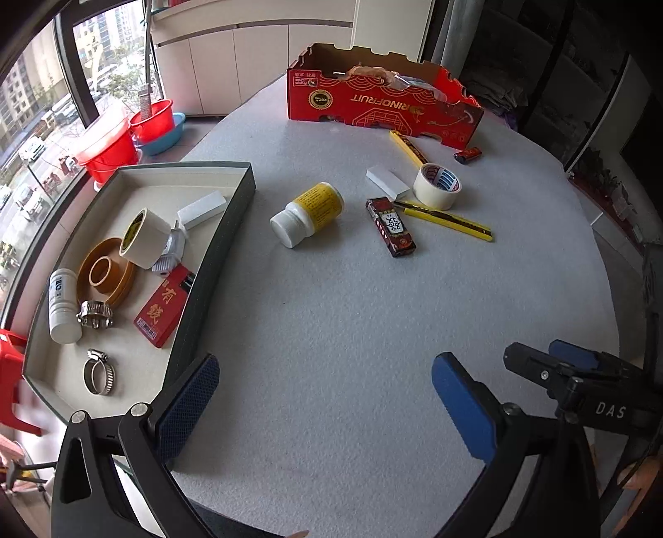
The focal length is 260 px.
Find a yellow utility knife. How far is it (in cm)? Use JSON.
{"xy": [448, 219], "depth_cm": 24.7}
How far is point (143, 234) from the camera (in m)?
0.166
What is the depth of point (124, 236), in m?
0.180
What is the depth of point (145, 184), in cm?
25.2
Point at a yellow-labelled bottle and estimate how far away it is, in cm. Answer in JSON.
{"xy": [308, 213], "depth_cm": 20.5}
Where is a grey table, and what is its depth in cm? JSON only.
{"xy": [331, 331], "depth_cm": 19.5}
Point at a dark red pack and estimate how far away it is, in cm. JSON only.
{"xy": [390, 226], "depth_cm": 23.1}
